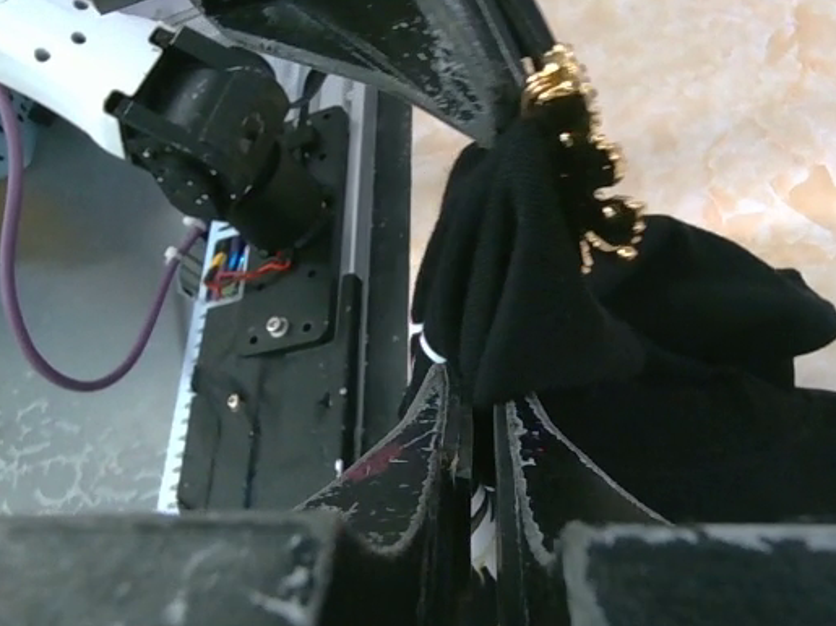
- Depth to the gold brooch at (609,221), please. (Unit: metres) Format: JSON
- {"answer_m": 0.109}
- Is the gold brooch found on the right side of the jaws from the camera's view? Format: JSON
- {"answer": true}
